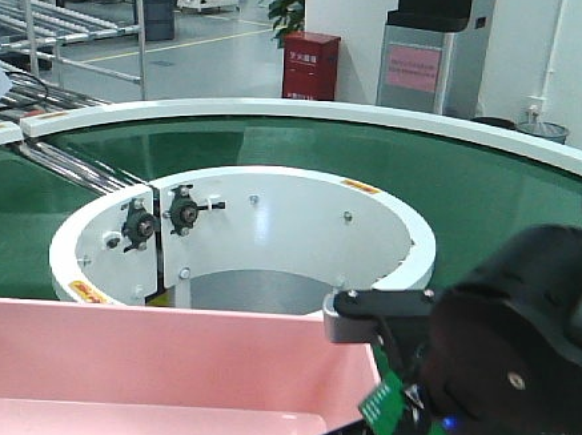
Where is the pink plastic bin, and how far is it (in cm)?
(113, 433), 51.4 cm
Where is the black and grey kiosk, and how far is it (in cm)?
(428, 63), 332.0 cm
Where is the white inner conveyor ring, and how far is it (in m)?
(261, 237), 1.408 m
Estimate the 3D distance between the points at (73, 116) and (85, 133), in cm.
7.6
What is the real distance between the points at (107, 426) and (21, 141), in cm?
127.3
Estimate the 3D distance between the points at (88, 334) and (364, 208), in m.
0.846
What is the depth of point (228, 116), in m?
1.836
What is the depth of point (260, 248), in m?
1.414
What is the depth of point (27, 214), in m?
1.251
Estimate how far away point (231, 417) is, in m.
0.542
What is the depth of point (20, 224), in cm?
121.7
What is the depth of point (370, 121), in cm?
174.7
